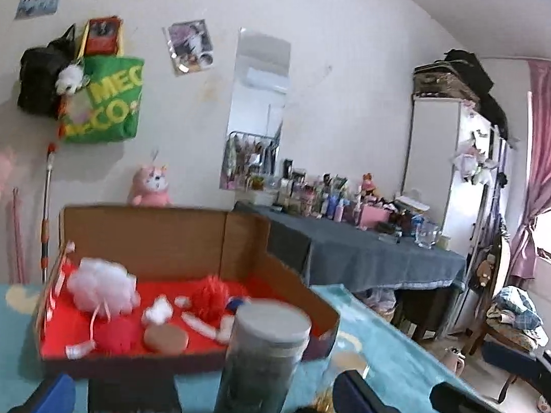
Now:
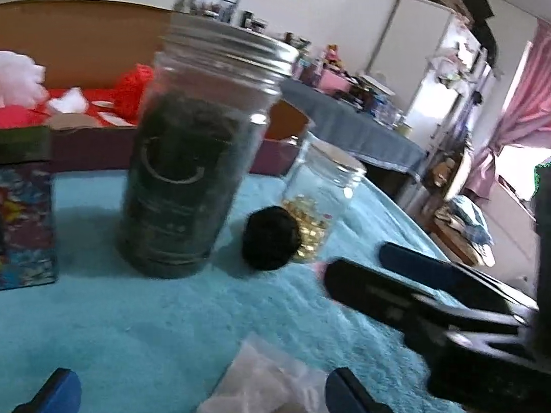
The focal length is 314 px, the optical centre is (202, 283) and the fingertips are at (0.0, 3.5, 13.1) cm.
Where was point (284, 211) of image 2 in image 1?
[314, 410]
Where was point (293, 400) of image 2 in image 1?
out of view
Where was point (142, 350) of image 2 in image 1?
out of view
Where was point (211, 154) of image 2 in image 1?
[265, 395]
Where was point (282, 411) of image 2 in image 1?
out of view
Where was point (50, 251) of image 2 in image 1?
out of view
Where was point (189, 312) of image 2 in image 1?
out of view
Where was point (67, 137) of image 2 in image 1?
[171, 360]
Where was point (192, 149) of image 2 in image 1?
[256, 398]
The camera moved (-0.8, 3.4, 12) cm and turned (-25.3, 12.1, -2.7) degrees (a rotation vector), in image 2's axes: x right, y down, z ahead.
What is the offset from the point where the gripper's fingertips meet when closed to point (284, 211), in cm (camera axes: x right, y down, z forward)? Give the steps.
In image 1: (314, 410)
Lens distortion: too large to triangulate
Depth by eye ≈ 17.3 cm
Right of the camera ≈ 4.7 cm
Down from the camera ≈ -4.1 cm
Offset = (right, down, depth) - fingertips = (4.7, -4.1, 17.3) - (0.0, 3.5, 13.1) = (4.7, -7.6, 4.2) cm
Between the fingers? no
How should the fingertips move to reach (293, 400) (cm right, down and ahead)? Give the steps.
In image 1: out of view, so can't triangulate
Depth by eye ≈ 12.5 cm
Right of the camera ≈ 3.9 cm
Down from the camera ≈ 5.1 cm
Offset = (right, down, depth) - fingertips = (3.9, 5.1, 12.5) - (0.0, 3.5, 13.1) = (3.9, 1.6, -0.6) cm
Between the fingers? maybe
